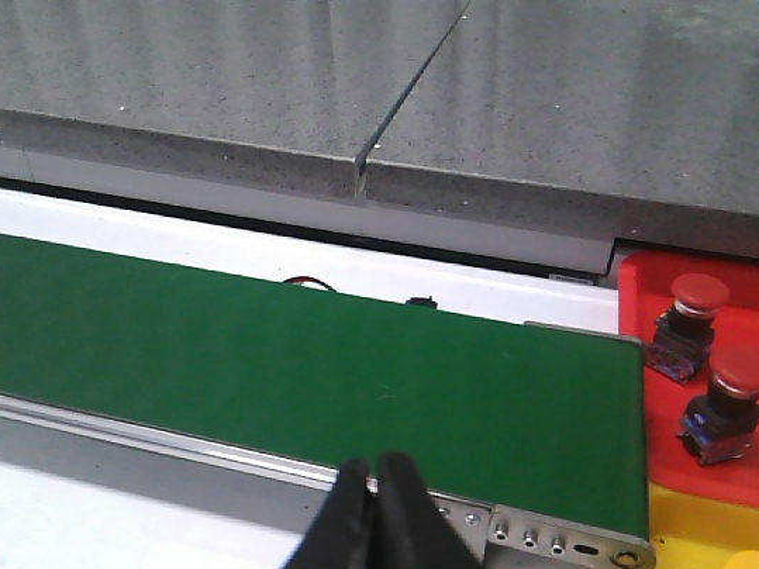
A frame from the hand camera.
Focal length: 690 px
Along the approach axis only, how far from the fingertips to the red button at (742, 366)?
A. 20 centimetres B. 29 centimetres
B
How far sideways must you move the gripper to be aligned with the red button at (742, 366)?
A. left 22 centimetres B. right 22 centimetres
B
